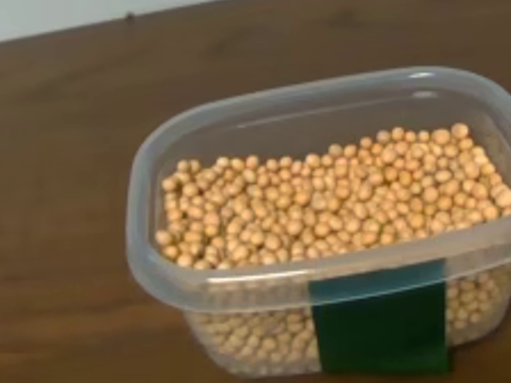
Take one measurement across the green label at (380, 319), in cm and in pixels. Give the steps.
Real span: about 4.6 cm
Endpoints: (315, 324), (442, 316)
Apparent span = sqrt((442 - 315)^2 + (324 - 316)^2) = 127 px
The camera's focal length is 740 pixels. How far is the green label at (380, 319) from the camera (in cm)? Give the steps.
Distance = focal length * real span / apparent span = 740 * 4.6 / 127 = 26.8 cm
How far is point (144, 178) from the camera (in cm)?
29.6
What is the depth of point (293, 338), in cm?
26.7
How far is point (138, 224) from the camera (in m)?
0.271
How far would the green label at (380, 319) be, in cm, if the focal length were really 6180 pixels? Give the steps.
Distance = focal length * real span / apparent span = 6180 * 4.6 / 127 = 223.8 cm
